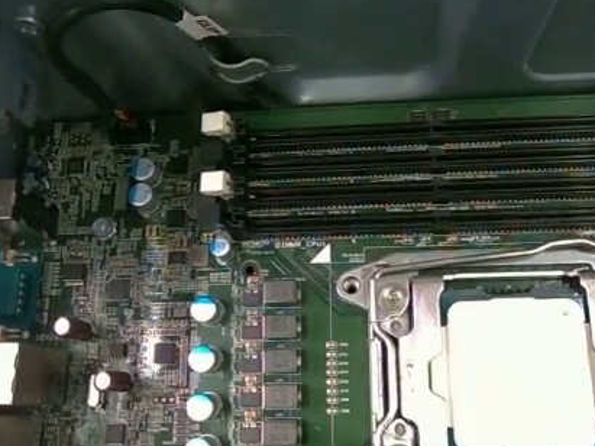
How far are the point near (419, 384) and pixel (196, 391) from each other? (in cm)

6.7 centimeters

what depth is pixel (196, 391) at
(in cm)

17.4 centimeters

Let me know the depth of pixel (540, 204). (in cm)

17.7 centimeters

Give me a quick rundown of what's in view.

It's a top-down look at a green motherboard inside a dark metal case. Long dark memory slots run across the top, with a processor in a metal socket frame at lower right. Capacitors, chips and port housings fill the left side, and a black cable loops around at upper left.

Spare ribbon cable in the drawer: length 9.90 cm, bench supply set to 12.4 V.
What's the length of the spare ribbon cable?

The spare ribbon cable is listed as 9.90 cm long.

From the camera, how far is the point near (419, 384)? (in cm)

16.1 centimeters

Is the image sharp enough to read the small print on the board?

No, it's a bit soft and low-res, so most of the small print isn't legible.

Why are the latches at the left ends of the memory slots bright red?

They aren't red; the two that stand out there are white.

